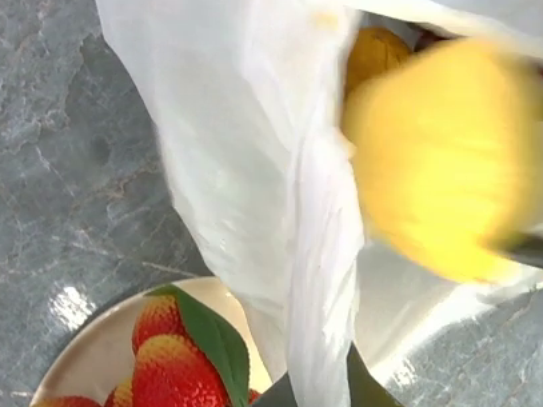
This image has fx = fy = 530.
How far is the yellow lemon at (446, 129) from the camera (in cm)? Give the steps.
Actual size: about 7.5 cm
Opposite edges: (432, 270), (456, 40)
Apparent size = sqrt((456 - 432)^2 + (270 - 40)^2) = 231 px
Distance = focal length * actual size / apparent size = 530 * 7.5 / 231 = 17.2 cm
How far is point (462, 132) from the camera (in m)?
0.160
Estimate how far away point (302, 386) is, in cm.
10.0
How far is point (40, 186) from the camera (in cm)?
26.3
